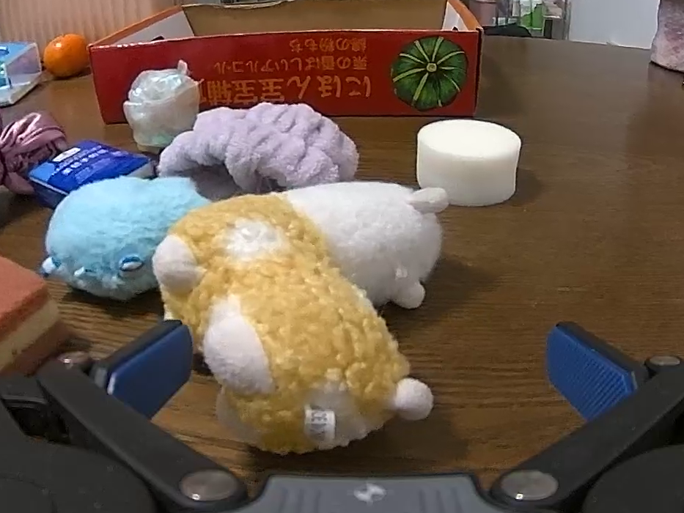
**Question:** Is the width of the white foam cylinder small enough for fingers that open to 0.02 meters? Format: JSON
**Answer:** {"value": false}

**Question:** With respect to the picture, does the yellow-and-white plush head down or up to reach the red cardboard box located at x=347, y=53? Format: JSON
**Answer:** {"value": "up"}

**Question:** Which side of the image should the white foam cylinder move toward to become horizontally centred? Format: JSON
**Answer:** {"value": "left"}

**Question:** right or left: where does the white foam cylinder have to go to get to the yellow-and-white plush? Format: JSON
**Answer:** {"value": "left"}

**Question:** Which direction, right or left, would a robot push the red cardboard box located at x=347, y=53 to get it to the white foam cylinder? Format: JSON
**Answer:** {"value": "right"}

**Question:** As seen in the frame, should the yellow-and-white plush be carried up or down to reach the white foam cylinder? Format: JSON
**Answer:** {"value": "up"}

